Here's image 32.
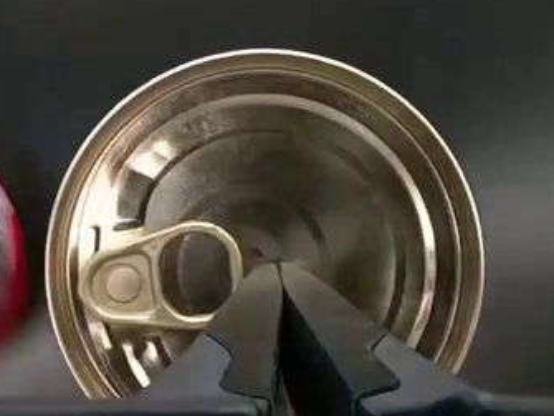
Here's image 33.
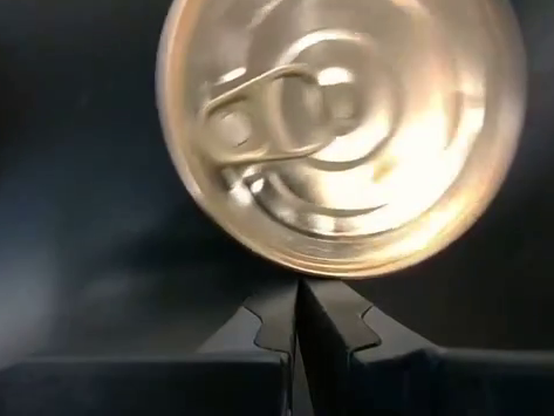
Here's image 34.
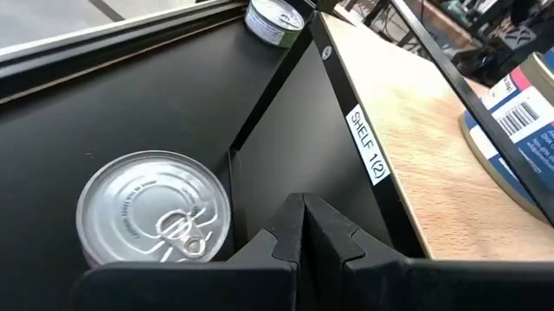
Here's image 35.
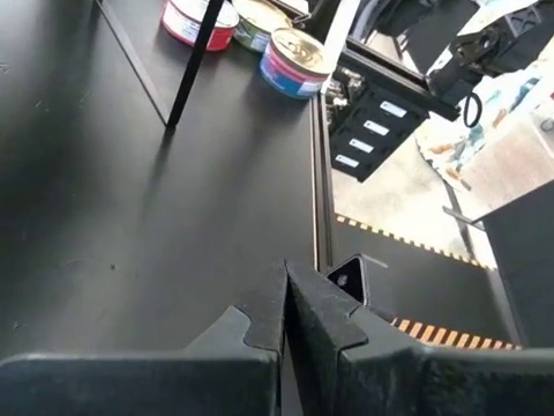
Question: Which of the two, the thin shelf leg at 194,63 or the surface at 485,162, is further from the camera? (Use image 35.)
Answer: It would be the surface at 485,162.

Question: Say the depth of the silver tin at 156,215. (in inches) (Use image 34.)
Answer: 6.3 inches.

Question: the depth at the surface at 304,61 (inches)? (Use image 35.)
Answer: I'd estimate 17.1 inches.

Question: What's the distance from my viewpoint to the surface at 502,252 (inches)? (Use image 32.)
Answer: Roughly 5.9 inches.

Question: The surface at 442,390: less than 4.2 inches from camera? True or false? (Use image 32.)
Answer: True

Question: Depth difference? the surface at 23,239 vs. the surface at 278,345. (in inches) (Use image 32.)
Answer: 2.6 inches farther.

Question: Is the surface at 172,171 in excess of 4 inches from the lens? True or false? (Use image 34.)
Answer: True

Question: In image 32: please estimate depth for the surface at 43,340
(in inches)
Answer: 5.7 inches, roughly.

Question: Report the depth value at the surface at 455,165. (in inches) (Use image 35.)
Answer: Maybe 95.3 inches.

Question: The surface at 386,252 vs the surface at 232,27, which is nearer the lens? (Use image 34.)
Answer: Going with the surface at 386,252.

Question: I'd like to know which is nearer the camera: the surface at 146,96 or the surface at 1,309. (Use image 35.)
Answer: That's the surface at 1,309.

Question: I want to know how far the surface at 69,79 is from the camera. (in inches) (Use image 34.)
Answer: The surface at 69,79 sits about 8.9 inches away.

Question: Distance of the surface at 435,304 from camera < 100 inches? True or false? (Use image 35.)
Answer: True

